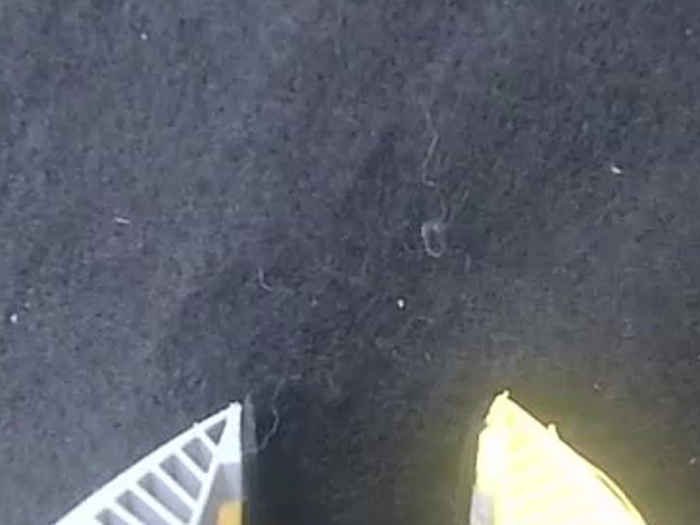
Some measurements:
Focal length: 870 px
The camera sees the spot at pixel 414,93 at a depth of 140 mm.
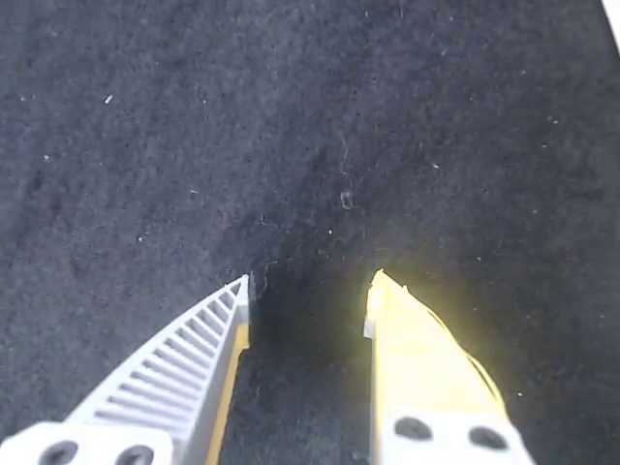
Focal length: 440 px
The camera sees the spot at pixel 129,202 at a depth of 148 mm.
